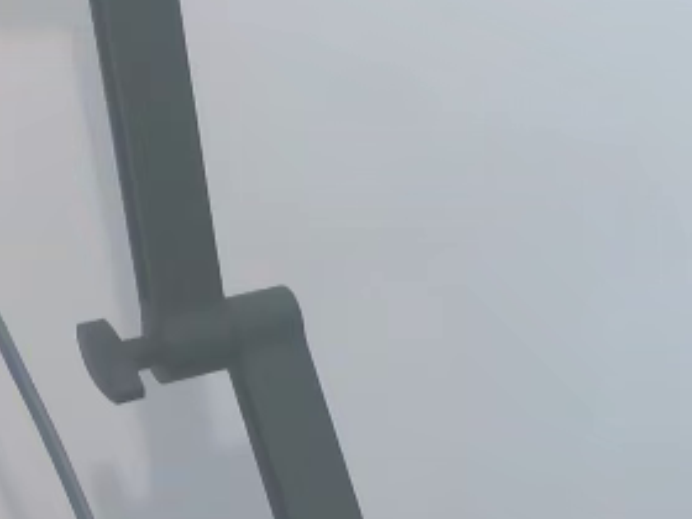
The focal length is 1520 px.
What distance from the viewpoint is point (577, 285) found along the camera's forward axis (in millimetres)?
661

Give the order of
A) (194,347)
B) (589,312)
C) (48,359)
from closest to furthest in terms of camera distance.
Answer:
(194,347), (48,359), (589,312)

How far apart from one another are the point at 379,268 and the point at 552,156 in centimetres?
9.5

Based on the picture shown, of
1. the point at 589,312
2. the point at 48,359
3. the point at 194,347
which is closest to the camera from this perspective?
the point at 194,347

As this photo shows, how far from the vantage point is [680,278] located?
0.681m

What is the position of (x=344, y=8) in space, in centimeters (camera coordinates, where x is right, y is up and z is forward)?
(-0.1, 10.2, 63.0)

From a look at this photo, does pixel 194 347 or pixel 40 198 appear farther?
pixel 40 198

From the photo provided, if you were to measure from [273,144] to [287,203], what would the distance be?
2.4 cm

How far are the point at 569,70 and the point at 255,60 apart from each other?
5.62 inches

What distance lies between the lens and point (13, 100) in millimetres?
575

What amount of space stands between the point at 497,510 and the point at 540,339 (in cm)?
7.5

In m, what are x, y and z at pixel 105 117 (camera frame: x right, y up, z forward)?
(-0.093, 0.055, 0.588)

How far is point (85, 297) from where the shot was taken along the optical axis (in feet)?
1.902

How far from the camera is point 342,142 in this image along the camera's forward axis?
62.6cm

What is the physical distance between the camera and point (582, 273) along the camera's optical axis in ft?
2.174

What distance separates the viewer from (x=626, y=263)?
2.203 ft

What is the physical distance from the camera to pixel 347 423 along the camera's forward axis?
24.29 inches

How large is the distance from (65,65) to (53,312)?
94 millimetres

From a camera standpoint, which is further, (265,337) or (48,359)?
(48,359)

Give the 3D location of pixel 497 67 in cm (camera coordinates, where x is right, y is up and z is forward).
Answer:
(6.4, 8.1, 65.5)

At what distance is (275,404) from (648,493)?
23.8 centimetres

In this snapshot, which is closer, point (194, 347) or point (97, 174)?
point (194, 347)

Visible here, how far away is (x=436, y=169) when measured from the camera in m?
0.640
